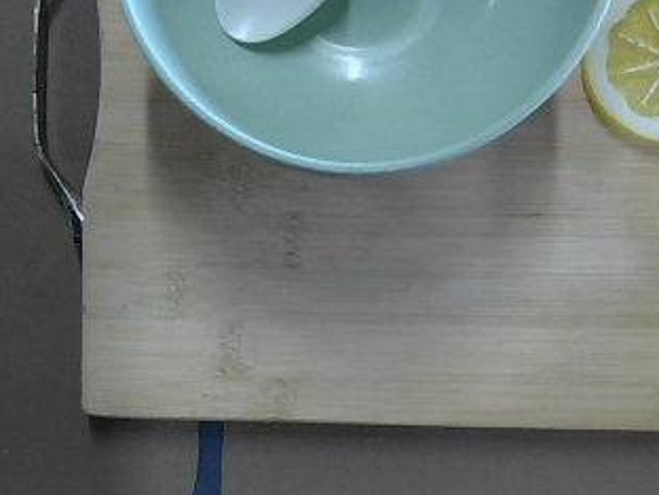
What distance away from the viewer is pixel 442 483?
346 mm

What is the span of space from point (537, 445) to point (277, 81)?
157 mm

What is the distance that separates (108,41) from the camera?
329mm

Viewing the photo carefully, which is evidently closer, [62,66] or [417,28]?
[417,28]

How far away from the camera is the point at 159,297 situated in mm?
332

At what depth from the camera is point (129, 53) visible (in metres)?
0.329

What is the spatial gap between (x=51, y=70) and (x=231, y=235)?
0.280ft

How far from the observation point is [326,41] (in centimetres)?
31.5

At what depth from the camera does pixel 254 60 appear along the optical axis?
12.04 inches

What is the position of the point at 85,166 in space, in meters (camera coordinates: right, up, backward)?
(-0.085, 0.028, -0.339)

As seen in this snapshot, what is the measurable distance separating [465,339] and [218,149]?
0.351ft

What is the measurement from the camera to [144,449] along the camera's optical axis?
1.121ft

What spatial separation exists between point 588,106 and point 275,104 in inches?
4.44

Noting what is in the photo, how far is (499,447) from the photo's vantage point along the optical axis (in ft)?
1.136

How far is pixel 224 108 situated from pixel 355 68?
0.192ft

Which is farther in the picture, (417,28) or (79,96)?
(79,96)

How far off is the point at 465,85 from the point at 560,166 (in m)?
0.065

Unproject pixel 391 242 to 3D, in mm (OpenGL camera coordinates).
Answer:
(21, 2, -336)

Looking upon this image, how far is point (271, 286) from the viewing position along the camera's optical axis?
0.334 m

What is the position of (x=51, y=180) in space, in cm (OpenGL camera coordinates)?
(-9.7, 2.3, -33.7)
